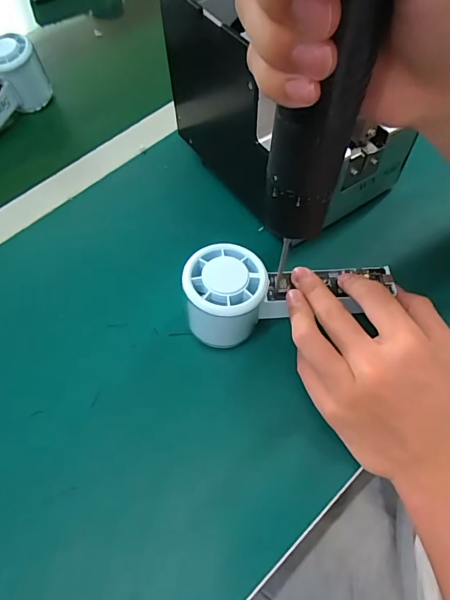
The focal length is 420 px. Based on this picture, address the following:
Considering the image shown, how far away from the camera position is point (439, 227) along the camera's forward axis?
374 millimetres

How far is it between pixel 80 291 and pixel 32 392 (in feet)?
0.308

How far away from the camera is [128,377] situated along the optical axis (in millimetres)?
316

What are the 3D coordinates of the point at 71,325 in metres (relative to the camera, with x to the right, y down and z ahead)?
(-0.128, 0.022, 0.340)

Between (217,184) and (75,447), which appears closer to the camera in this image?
(75,447)

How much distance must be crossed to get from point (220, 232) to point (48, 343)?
0.590ft

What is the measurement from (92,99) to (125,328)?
372 mm

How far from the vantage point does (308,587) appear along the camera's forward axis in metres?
0.407

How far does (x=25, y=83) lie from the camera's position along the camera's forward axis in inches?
18.33

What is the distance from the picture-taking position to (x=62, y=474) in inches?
11.06

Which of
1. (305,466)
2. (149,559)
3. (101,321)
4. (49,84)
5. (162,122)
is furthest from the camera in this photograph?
(49,84)

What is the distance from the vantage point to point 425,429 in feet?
0.802

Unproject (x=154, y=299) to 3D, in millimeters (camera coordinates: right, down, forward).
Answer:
(-61, 0, 356)

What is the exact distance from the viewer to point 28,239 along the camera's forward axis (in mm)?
382

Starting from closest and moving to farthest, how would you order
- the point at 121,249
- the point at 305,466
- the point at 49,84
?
the point at 305,466 < the point at 121,249 < the point at 49,84

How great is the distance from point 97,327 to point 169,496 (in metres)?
0.144

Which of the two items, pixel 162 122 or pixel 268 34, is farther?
pixel 162 122

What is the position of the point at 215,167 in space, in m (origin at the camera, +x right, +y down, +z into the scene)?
(-0.010, -0.131, 0.421)

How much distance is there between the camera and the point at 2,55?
44.4 centimetres

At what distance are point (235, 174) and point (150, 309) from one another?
168 mm

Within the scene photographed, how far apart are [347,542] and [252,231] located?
314 mm

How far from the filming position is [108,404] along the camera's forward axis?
307mm

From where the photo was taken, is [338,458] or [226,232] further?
[226,232]
